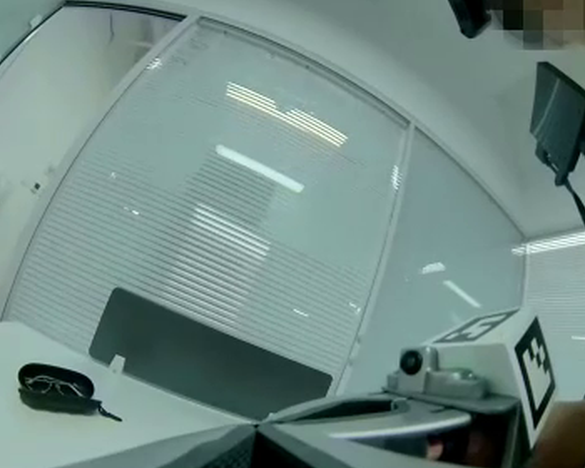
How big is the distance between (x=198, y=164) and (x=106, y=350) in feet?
2.28

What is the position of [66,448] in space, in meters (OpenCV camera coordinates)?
(-0.331, 0.296, 0.188)

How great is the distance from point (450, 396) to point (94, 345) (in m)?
0.83

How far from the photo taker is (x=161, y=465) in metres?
0.05

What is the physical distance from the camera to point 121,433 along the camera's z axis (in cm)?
30.1

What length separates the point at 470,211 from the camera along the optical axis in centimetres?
138.1

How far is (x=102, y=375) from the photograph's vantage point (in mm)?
492

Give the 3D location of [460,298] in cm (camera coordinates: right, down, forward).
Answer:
(84.9, 27.5, 115.3)

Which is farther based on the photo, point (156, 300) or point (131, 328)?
point (156, 300)

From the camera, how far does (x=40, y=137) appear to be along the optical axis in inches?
54.78

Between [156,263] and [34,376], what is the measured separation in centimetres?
48.3

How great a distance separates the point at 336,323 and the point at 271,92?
1.00m

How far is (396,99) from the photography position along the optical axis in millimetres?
1395

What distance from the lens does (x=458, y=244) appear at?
1.25 metres

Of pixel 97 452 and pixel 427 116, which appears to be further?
pixel 427 116

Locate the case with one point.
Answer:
(54, 388)

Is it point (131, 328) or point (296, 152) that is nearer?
point (131, 328)

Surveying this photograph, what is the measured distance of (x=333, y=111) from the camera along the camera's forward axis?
3.939 feet
